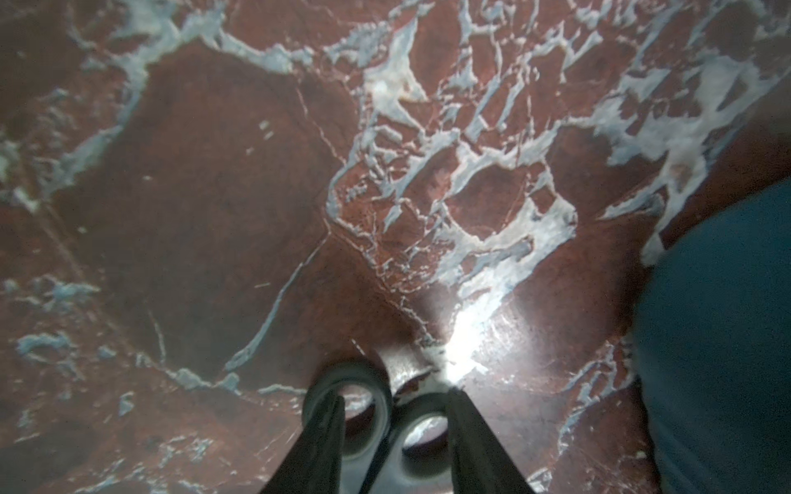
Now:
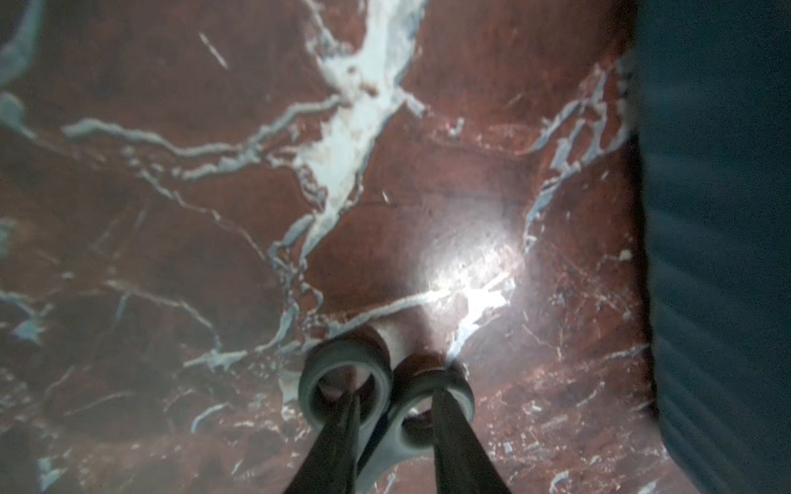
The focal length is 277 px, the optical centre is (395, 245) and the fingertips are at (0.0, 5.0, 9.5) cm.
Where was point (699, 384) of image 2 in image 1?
out of view
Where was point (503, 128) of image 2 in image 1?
[542, 378]
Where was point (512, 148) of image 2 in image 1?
[548, 390]
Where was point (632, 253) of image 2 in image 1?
[646, 454]
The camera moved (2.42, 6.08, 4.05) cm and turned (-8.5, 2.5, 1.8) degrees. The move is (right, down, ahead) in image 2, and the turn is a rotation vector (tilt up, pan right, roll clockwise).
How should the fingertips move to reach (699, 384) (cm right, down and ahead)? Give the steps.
In image 1: out of view, so can't triangulate
Estimated depth ≈ 8.7 cm
Right of the camera ≈ 9.6 cm
Down from the camera ≈ 4.1 cm
From the fingertips = (right, down, depth) - fingertips = (9.6, 4.1, 8.7) - (0.0, 5.0, 9.5) = (9.6, -0.9, -0.8) cm
Is that point where the fingertips would close? no
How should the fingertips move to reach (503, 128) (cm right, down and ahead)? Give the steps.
In image 1: (542, 378)
Lens distortion: small, but non-square pixels can throw off triangulation
Estimated depth ≈ 7.6 cm
Right of the camera ≈ 3.0 cm
Down from the camera ≈ -3.0 cm
From the fingertips = (right, down, depth) - fingertips = (3.0, -3.0, 7.6) - (0.0, 5.0, 9.5) = (3.0, -8.0, -1.9) cm
Is that point where the fingertips would close? no
